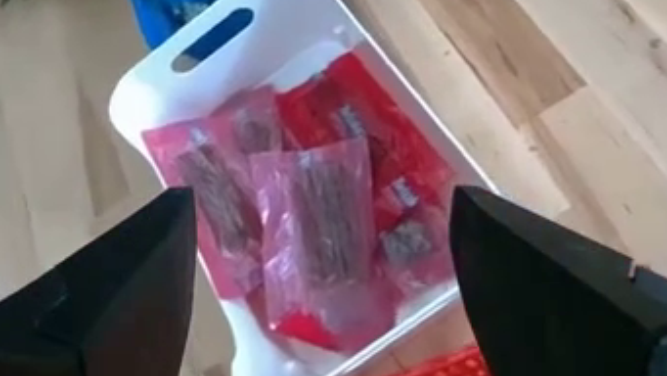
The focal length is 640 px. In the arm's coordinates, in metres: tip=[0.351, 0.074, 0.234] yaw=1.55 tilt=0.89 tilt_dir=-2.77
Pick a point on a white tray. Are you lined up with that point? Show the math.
White tray: pixel (302, 32)
Where the gripper would land if lowered straight down: (510, 335)
Error right in the picture ~ -0.090 m
Error up in the picture ~ 0.173 m
Picture right, in the arm's axes = (cos(yaw), sin(yaw)) = (cos(1.55), sin(1.55)) = (0.021, 1.000)
Picture up, in the arm's axes = (-sin(yaw), cos(yaw)) = (-1.000, 0.021)
Move = error right * picture right + error up * picture up = -0.090 * (0.021, 1.000) + 0.173 * (-1.000, 0.021) = (-0.175, -0.086) m
Target = tip + move = (0.351, 0.074) + (-0.175, -0.086) = (0.176, -0.012) m
Length of the move = sqrt((-0.175)**2 + (-0.086)**2) = 0.195 m
Lined up (within 0.02 m)? 0.195 >= 0.02, so no
